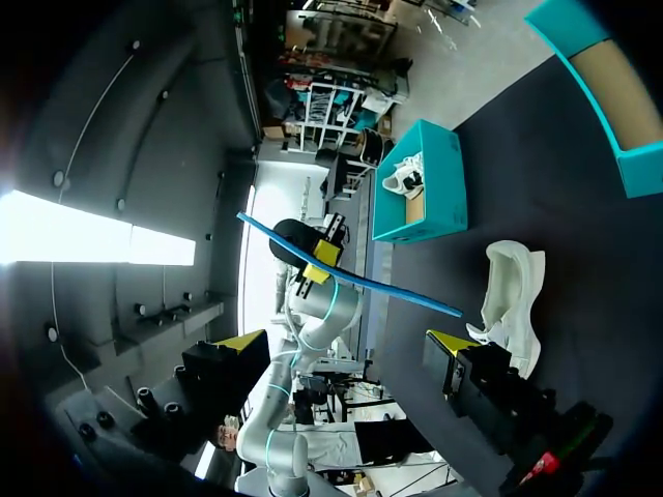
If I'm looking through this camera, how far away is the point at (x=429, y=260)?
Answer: 0.669 m
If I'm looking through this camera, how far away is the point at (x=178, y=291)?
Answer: 3.009 m
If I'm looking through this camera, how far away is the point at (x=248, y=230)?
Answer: 4.564 m
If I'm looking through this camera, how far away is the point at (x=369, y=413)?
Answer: 2.875 m
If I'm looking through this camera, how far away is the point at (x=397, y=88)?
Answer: 2.402 m
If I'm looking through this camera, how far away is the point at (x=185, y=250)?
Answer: 1.903 m
